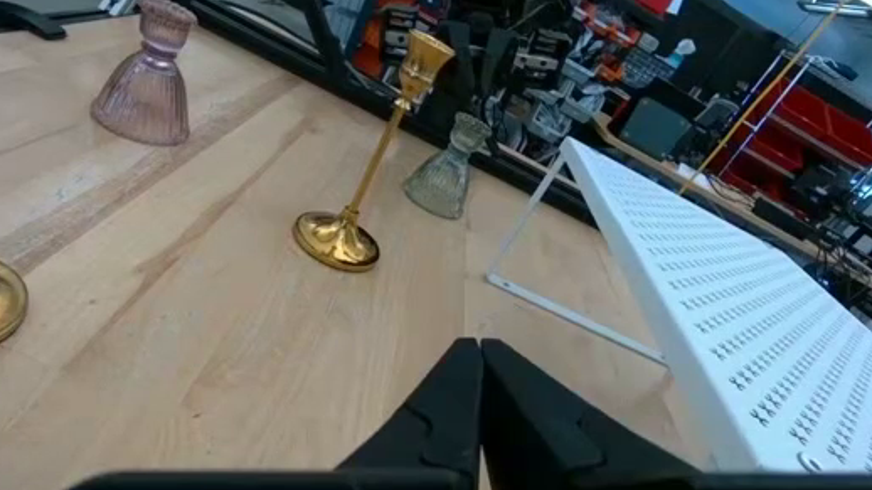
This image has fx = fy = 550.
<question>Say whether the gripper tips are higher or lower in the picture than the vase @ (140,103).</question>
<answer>Lower</answer>
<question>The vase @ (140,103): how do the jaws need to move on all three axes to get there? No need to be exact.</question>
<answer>Left 9 inches, then up 1 inch, then forward 13 inches</answer>
